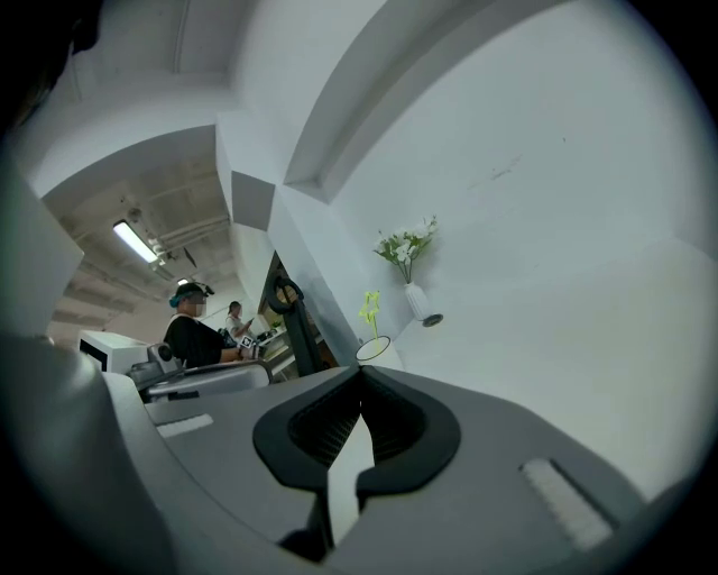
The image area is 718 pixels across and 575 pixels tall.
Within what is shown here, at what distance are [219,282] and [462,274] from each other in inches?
224.40

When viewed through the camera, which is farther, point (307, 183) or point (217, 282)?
point (217, 282)

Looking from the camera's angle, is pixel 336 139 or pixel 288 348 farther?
pixel 288 348

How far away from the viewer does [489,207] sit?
0.323 meters

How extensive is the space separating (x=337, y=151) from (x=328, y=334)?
2.697 feet

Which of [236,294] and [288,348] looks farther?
[236,294]

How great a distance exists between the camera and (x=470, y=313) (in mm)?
401

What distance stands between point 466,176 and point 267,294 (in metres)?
0.671

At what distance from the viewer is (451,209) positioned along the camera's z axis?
1.278 ft

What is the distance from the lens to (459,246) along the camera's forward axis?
419mm

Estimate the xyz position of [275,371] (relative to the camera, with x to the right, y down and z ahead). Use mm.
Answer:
(-537, 546, 939)

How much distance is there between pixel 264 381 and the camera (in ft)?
0.404

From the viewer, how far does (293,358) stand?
1039 mm

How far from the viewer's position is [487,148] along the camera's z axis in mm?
262

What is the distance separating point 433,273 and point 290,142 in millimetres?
666

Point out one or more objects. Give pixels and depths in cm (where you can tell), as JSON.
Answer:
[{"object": "star", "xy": [369, 306]}, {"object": "cup", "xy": [374, 348], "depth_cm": 33.3}]

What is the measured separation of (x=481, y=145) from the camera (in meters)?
0.266

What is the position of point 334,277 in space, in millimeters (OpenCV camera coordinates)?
(-98, -26, 644)
